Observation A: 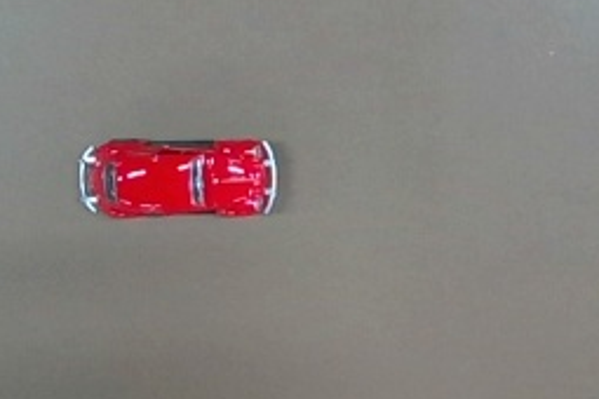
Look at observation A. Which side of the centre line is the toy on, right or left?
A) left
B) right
A)
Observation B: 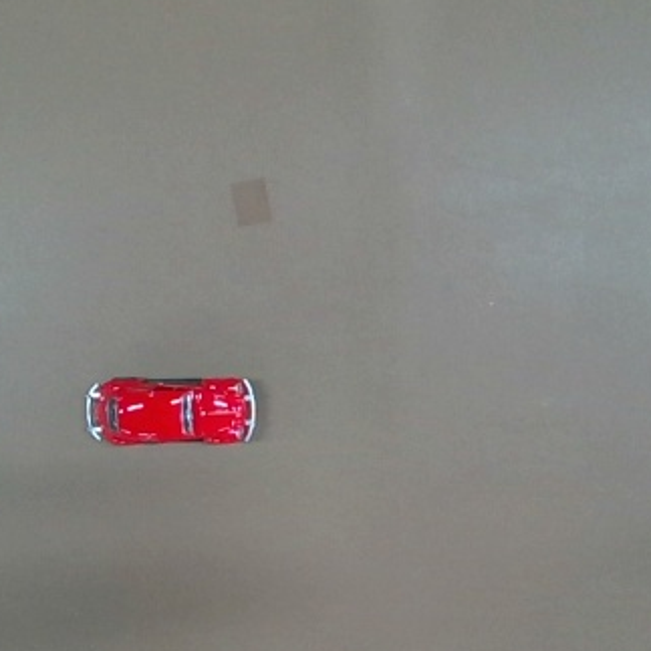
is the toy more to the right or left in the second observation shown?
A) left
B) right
A)
